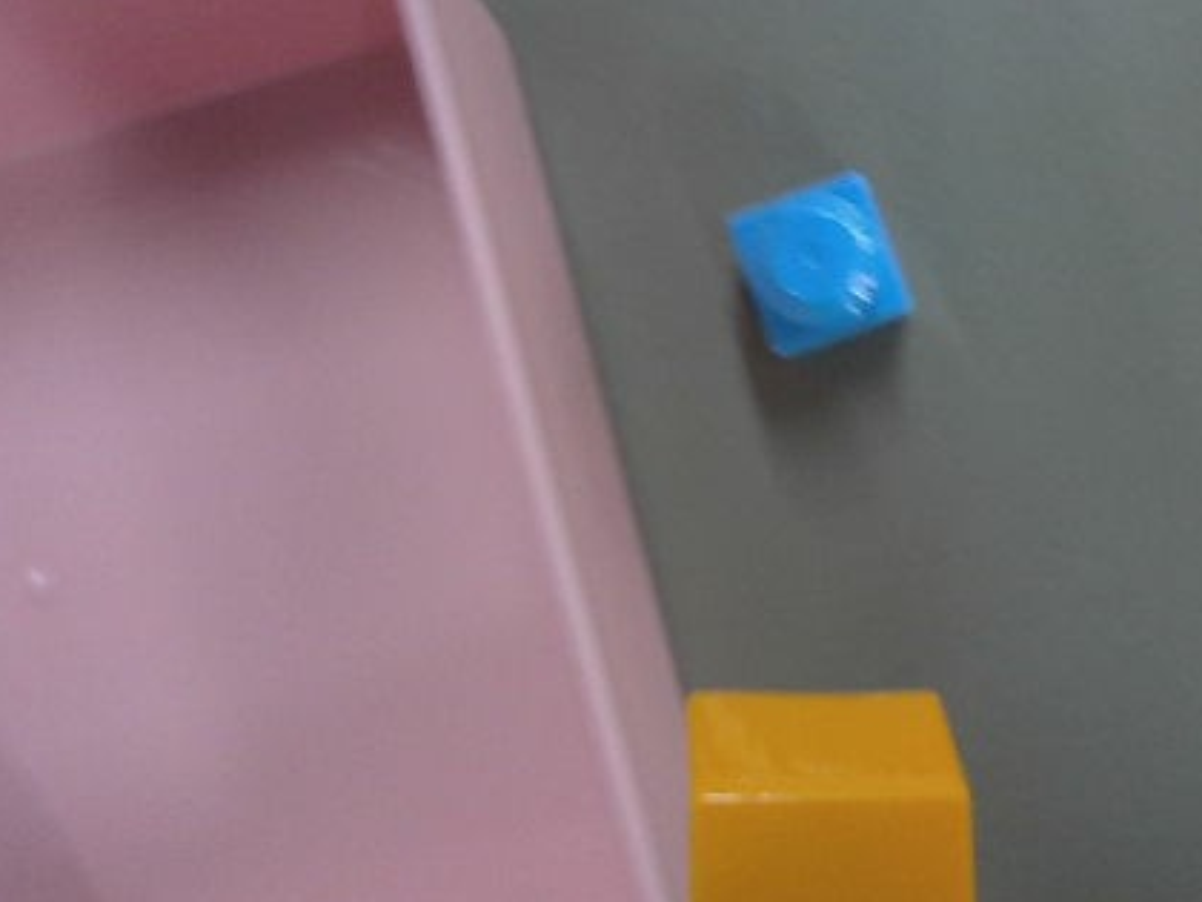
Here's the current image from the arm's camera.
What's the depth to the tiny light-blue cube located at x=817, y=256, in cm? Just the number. 31.2
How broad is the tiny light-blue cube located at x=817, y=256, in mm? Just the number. 34
